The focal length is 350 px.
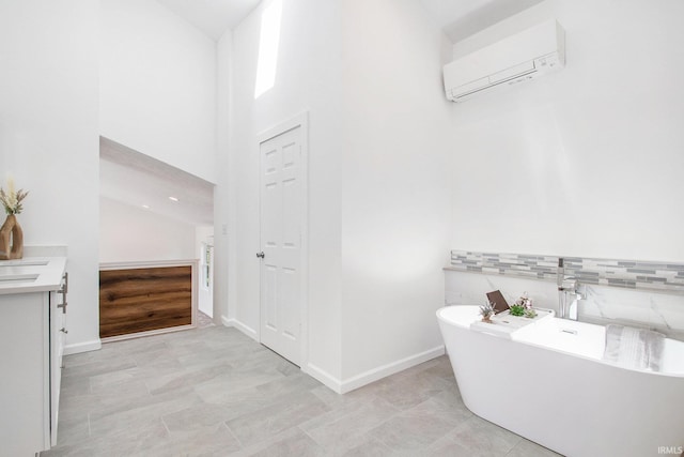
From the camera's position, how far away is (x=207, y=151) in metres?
4.22

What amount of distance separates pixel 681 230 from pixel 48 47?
201 inches

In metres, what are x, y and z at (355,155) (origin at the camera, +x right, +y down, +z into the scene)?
(0.10, -0.53, 2.51)

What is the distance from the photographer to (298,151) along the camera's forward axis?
2875 mm

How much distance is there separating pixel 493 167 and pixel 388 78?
3.92 feet

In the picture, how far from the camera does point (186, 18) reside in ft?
13.2

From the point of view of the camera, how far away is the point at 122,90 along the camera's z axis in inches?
142

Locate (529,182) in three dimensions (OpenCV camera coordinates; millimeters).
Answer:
(1516, -371, 2811)

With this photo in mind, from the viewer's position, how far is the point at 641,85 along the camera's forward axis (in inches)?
89.9

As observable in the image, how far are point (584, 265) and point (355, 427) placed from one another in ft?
6.36

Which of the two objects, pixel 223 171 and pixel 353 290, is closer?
pixel 353 290

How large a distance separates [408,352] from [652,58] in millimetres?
2663

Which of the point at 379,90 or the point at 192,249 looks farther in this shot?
the point at 192,249

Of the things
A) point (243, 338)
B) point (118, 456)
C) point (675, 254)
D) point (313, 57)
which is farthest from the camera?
point (243, 338)

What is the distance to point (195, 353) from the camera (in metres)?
3.20

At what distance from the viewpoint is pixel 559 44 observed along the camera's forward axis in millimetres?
2508

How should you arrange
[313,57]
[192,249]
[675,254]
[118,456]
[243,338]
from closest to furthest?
[118,456], [675,254], [313,57], [243,338], [192,249]

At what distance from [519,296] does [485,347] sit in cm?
102

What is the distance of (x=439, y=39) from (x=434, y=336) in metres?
2.75

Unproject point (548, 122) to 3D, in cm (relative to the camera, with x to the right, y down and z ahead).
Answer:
(160, -82, 270)

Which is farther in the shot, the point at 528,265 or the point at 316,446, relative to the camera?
the point at 528,265

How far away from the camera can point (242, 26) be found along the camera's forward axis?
12.7ft

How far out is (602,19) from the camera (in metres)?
2.44
